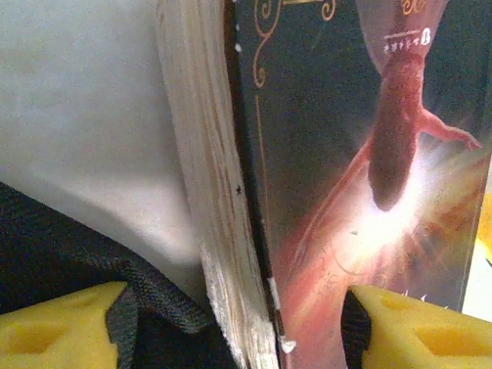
Aligning the fingers with the book at (359, 119), as seen in the wrist camera, takes a vertical move of 0.037 m up.
Moving straight along its axis, the tool tip reaches the level of the book at (359, 119) after 0.027 m.
To grasp the book at (359, 119), the jaws have to slide right.
